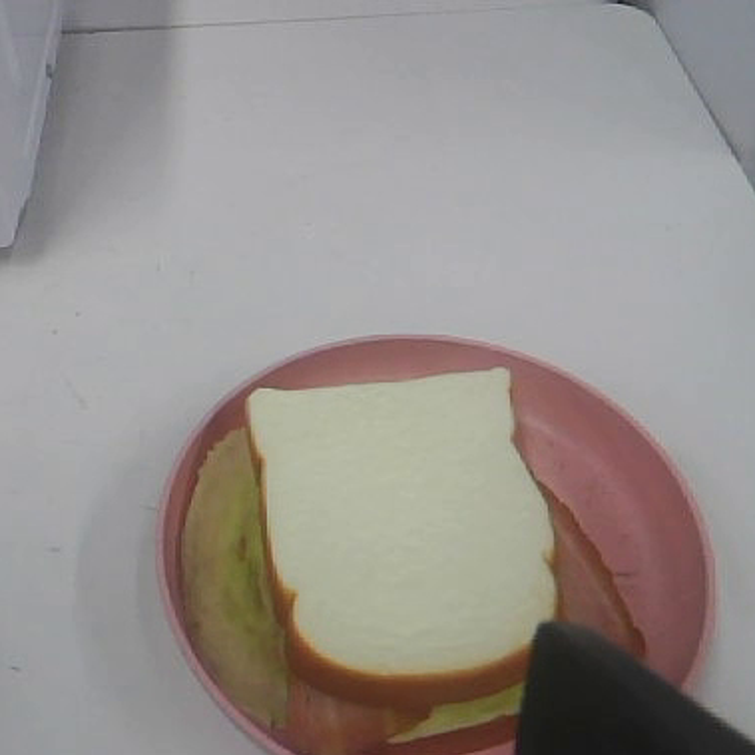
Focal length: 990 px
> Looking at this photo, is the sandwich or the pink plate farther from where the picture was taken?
the pink plate
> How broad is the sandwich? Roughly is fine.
around 142 mm
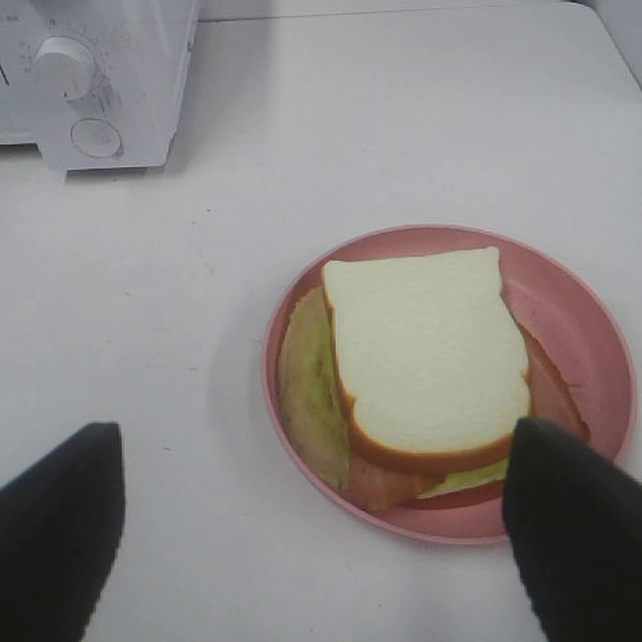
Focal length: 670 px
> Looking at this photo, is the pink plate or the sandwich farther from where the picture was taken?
the pink plate
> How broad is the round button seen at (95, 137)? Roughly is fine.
around 35 mm
